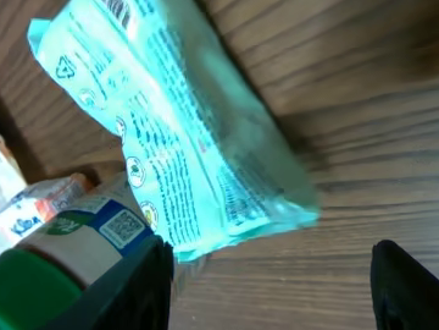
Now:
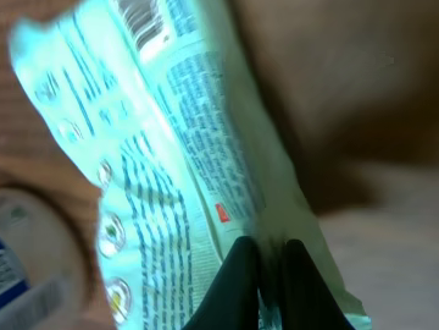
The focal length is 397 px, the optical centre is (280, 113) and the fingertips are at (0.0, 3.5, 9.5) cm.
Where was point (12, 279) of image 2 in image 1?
[139, 227]
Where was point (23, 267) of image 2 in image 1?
[141, 218]
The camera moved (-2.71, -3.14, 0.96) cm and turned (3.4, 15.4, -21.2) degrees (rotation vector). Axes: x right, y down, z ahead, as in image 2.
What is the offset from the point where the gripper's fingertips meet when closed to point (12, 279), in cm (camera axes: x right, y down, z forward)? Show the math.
Same point in image 1: (139, 227)
Lens distortion: small
Without the rotation = (139, 227) rotated by (-3.4, -15.4, 21.2) degrees = (-44, 182)
Shift in y = 182 - 279 = -97 px
Pixels from centre = 182 - 113 = 69 px
Depth = (focal length * move down - pixels from centre * move ahead) / shift = (397 * (-3.14) - 69 * 0.96) / (-97) = (-1246.58 - 66.24) / (-97) = -1312.82 / (-97) = 13.5 cm
Right of the camera ~ -9.2 cm
Down from the camera ~ 5.8 cm
From the fingertips = (right, down, depth) - fingertips = (-9.2, 5.8, 13.5) - (0.0, 3.5, 9.5) = (-9.2, 2.3, 4.0) cm
Between the fingers? no
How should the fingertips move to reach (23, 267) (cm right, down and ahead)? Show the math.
Same point in image 1: (141, 218)
Lens distortion: small
Without the rotation = (141, 218) rotated by (-3.4, -15.4, 21.2) degrees = (-37, 172)
Shift in y = 172 - 267 = -95 px
Pixels from centre = 172 - 113 = 59 px
Depth = (focal length * move down - pixels from centre * move ahead) / shift = (397 * (-3.14) - 59 * 0.96) / (-95) = (-1246.58 - 56.64) / (-95) = -1303.22 / (-95) = 13.7 cm
Right of the camera ~ -9.0 cm
Down from the camera ~ 5.4 cm
From the fingertips = (right, down, depth) - fingertips = (-9.0, 5.4, 13.7) - (0.0, 3.5, 9.5) = (-9.0, 1.9, 4.2) cm
Between the fingers? no
